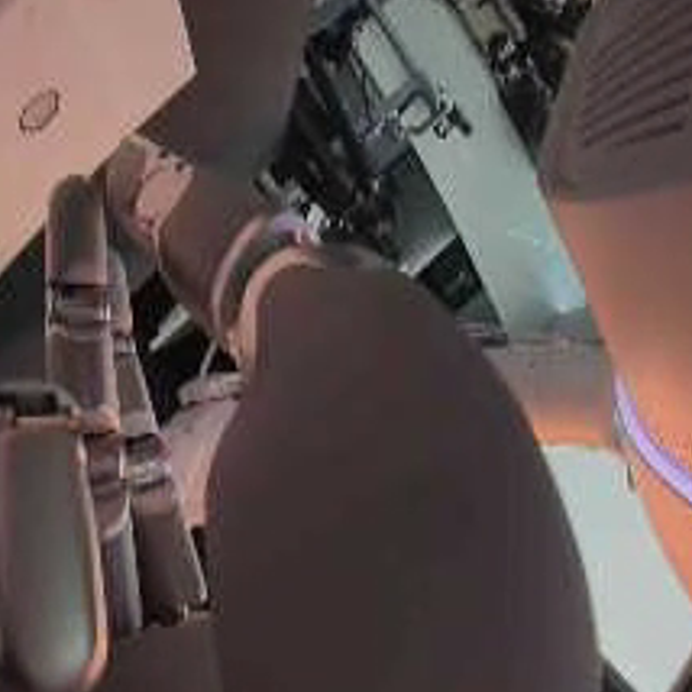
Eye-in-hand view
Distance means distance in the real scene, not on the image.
the point at 438,30 / the point at 1,17 distance	304 cm
the point at 538,305 depth (from camera)	293 cm
the point at 124,108 camera depth	23 cm
the point at 237,163 depth from viewpoint	54 cm
d(the point at 538,305, the point at 33,92)	315 cm
more distant: the point at 33,92 or the point at 438,30	The point at 438,30
nearest to cam (the point at 1,17|the point at 8,156)	The point at 1,17
Distance (the point at 8,156, the point at 237,163)	40 cm
